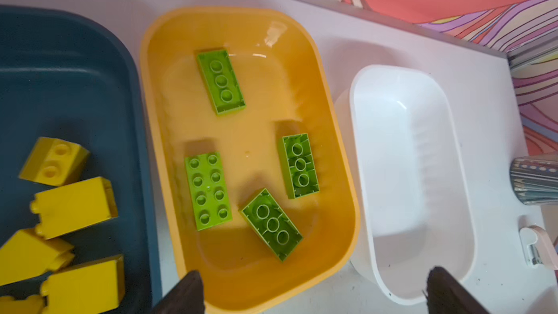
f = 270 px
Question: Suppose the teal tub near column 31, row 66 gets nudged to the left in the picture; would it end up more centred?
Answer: No

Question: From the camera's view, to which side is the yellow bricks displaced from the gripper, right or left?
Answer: Left

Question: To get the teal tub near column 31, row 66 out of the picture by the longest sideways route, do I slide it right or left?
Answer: Right

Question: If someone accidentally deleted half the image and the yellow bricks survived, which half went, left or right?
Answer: Right

